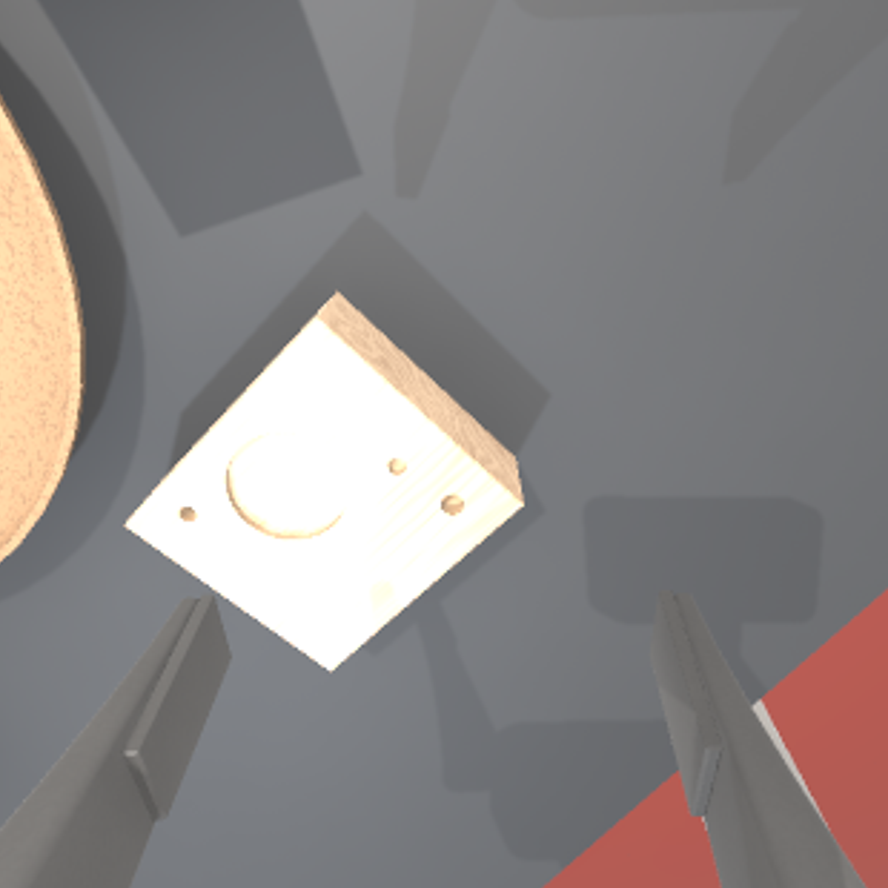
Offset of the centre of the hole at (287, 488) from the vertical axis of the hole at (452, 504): 4 cm
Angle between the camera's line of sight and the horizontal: 67 degrees
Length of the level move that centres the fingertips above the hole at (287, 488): 4 cm
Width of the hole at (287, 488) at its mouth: 3 cm
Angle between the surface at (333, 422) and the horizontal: 0 degrees
